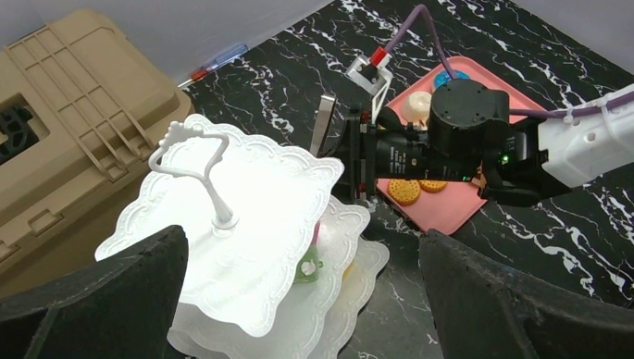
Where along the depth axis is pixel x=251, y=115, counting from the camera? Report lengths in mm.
681
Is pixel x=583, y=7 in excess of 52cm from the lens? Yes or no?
yes
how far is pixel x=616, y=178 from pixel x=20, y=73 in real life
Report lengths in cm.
81.9
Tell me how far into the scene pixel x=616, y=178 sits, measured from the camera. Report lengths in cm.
61.3
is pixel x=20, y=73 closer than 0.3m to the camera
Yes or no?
no
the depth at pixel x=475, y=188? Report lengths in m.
0.602
